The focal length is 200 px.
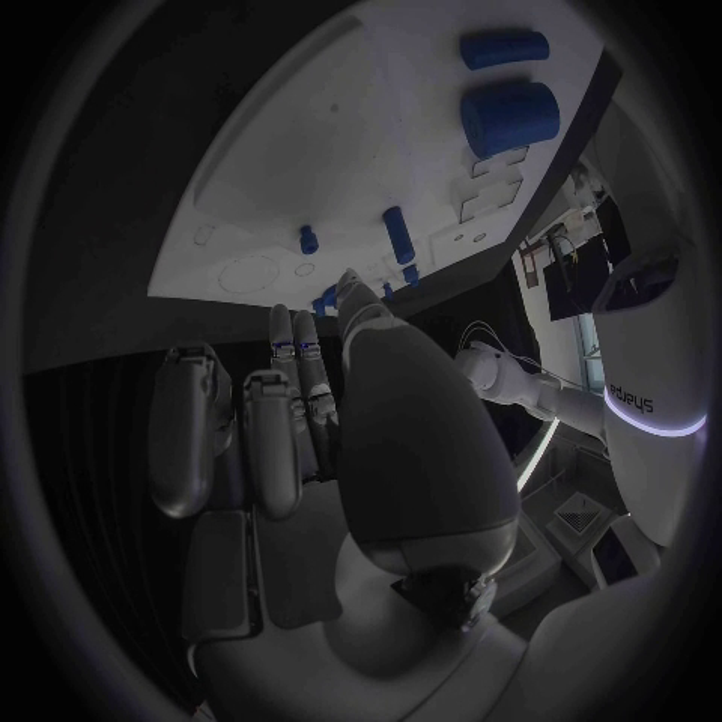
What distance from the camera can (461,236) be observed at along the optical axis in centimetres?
24.2

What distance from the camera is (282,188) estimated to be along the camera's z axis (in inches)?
3.78

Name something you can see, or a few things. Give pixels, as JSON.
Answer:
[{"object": "cylinders", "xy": [510, 113]}]

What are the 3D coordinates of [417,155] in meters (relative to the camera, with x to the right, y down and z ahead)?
(0.044, -0.119, 0.115)

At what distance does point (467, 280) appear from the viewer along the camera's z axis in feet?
1.79

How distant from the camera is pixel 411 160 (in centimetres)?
11.8

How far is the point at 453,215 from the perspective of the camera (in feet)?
0.66

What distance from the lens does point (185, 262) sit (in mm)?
119

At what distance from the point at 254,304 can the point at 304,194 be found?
17.0 centimetres

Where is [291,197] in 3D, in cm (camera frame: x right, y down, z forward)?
(-4.0, -7.9, 10.5)

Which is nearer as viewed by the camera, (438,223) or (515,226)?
(438,223)

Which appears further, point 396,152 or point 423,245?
point 423,245

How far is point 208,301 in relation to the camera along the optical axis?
184 mm

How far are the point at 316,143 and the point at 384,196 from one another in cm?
6.8

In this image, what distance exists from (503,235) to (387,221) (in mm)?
288

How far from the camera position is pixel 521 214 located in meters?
0.22

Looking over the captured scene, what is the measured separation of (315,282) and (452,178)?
0.18 metres
